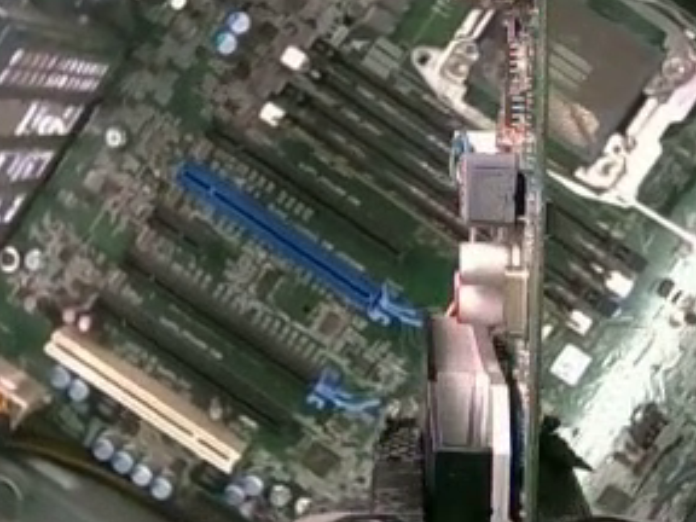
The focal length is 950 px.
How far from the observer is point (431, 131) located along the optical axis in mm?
361

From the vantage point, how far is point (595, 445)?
377 millimetres

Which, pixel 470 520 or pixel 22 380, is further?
pixel 22 380

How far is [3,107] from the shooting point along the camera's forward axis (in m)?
0.302

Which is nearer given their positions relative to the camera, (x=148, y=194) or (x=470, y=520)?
(x=470, y=520)

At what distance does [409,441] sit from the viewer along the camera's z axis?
0.480 ft

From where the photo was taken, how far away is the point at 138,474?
0.385m

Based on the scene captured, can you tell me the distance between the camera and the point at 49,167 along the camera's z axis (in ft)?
1.237

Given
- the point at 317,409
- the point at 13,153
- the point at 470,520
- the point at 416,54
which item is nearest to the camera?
the point at 470,520

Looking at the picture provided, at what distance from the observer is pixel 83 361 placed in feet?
1.241

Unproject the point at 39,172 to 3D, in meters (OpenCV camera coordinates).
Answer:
(-0.116, -0.034, 0.370)

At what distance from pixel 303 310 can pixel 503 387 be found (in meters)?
0.246

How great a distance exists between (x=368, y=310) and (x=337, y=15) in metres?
0.114

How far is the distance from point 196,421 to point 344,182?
0.353 ft

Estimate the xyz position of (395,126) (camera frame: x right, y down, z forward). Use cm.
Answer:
(1.8, -5.2, 36.4)

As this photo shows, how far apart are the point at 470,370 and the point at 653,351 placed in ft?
0.821

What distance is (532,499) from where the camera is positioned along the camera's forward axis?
0.403 ft

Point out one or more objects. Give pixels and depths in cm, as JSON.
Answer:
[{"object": "CPU socket", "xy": [610, 85], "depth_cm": 35.4}, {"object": "gpu", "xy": [506, 206], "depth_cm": 14.2}]
